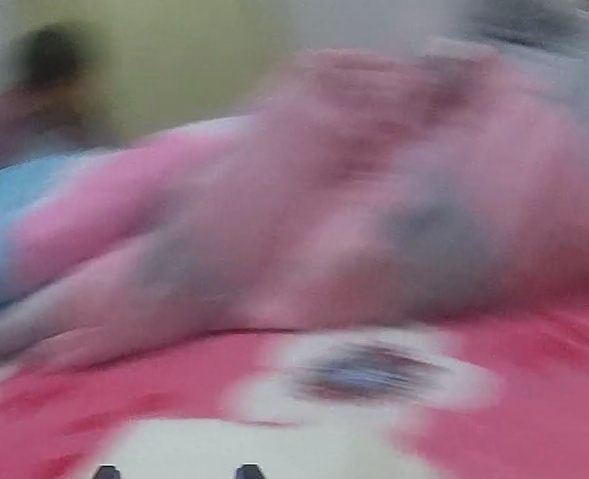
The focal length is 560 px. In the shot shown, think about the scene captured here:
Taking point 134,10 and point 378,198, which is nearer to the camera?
point 378,198

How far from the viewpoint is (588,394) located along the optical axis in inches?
16.04

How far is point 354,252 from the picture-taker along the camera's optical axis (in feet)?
2.062

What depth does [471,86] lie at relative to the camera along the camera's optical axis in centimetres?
71.2

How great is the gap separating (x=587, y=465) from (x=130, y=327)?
54.2cm

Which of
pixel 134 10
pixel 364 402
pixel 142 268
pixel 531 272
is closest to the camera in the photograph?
pixel 364 402

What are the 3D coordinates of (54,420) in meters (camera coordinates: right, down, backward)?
(-0.260, 0.195, -0.551)

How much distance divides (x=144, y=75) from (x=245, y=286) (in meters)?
1.891

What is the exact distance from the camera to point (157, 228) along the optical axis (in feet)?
2.417

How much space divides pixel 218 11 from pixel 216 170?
181.2cm

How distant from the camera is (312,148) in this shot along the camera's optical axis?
73.3 centimetres

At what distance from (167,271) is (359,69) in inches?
15.23

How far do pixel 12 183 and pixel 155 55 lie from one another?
1612 millimetres

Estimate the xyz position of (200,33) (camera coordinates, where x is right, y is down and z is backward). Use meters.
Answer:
(-0.363, -0.900, -2.300)

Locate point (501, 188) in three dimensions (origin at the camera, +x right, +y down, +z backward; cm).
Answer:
(23.0, -6.3, -59.4)

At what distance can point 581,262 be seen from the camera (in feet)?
1.907

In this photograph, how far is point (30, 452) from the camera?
1.569 ft

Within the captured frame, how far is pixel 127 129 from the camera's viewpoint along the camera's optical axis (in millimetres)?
2346

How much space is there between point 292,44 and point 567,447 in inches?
99.73

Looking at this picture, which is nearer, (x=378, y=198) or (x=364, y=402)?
(x=364, y=402)

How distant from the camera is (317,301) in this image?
2.144ft

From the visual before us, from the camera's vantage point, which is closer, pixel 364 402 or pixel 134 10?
pixel 364 402

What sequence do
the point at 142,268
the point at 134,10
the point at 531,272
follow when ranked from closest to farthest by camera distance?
the point at 531,272 → the point at 142,268 → the point at 134,10
